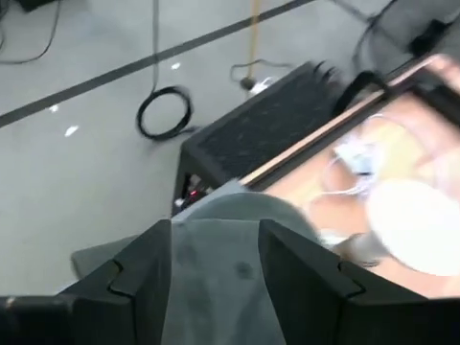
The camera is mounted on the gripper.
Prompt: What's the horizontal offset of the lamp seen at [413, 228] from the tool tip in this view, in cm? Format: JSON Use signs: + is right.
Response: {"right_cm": 19.6}

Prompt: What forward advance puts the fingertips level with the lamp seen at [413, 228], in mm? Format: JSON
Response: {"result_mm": 150}

